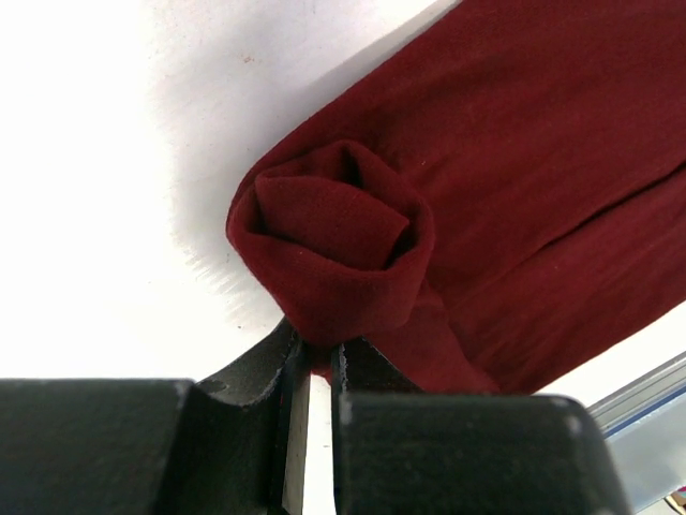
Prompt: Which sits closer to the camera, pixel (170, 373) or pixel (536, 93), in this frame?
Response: Pixel (536, 93) is closer.

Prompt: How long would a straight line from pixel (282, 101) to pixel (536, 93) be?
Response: Around 8.7 cm, point to point.

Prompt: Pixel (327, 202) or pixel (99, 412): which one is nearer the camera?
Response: That would be pixel (99, 412).

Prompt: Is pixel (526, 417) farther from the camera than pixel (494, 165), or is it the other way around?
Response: Pixel (494, 165) is the more distant one.

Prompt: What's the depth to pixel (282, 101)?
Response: Looks like 11.7 cm.

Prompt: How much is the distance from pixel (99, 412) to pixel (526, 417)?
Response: roughly 3.3 cm

